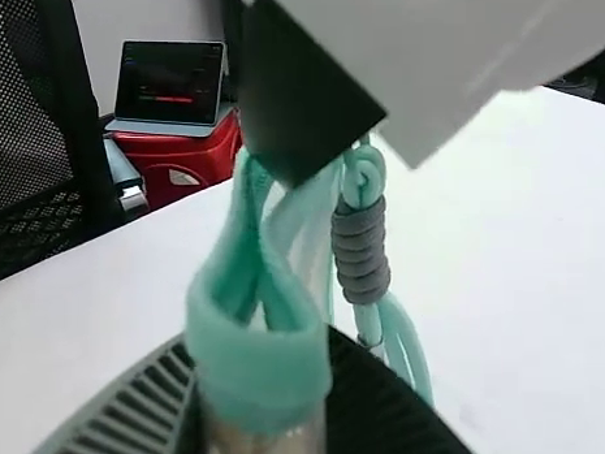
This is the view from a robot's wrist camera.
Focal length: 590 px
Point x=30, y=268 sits 369 mm from the camera.
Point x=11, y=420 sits 288 mm from the camera.
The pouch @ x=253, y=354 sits 96 mm from the camera.
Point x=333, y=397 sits 100 mm from the camera.
